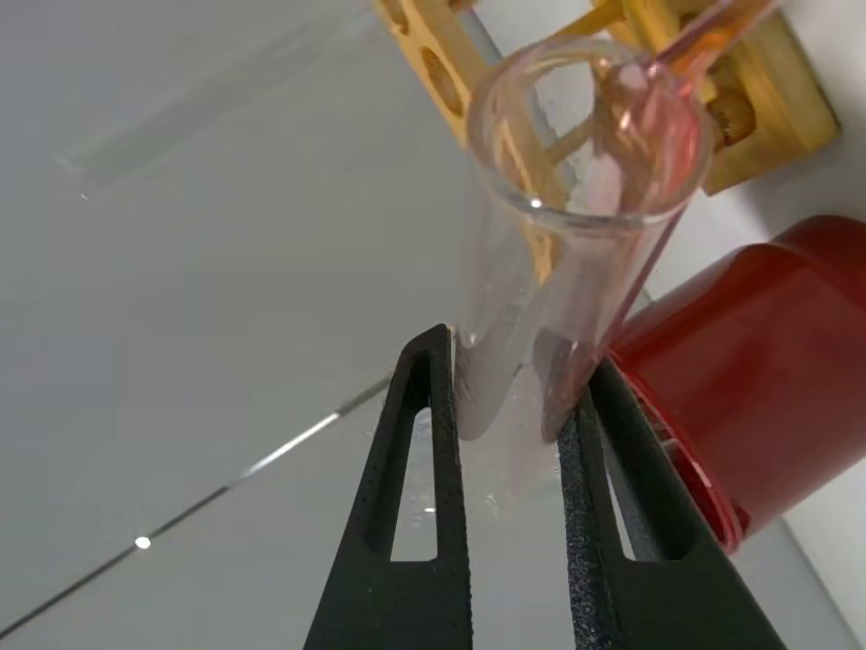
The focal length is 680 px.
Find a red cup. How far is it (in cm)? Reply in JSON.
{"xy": [784, 357], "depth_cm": 19.0}
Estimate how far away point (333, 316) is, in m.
0.409
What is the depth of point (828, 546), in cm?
39.3
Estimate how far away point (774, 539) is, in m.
0.436
